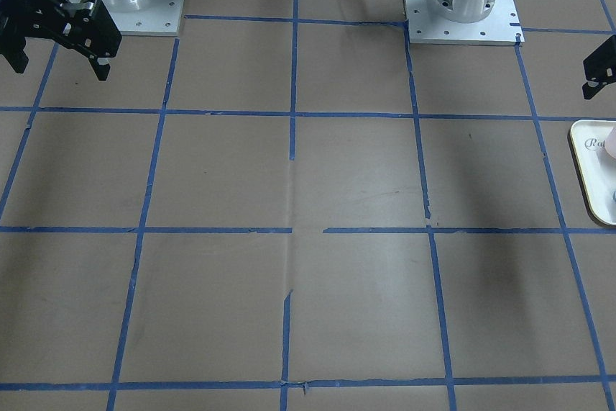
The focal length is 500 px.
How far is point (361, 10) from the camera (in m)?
1.109
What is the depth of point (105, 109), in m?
0.953
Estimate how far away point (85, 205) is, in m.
0.862
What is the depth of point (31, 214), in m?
0.844
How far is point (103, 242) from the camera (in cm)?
83.0
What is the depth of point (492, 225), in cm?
87.1
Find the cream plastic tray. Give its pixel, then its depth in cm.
(597, 174), 93.6 cm
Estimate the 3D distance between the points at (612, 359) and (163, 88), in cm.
91.0
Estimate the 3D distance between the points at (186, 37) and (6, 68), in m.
0.354
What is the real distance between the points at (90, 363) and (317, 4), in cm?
81.2
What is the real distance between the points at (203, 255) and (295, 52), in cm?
45.5
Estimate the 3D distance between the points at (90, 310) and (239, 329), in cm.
23.2
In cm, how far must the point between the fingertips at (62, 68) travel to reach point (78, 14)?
11.6
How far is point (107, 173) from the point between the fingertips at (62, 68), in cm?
36.9
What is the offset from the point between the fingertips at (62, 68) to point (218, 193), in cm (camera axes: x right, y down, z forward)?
10.3, 16.5, 31.9
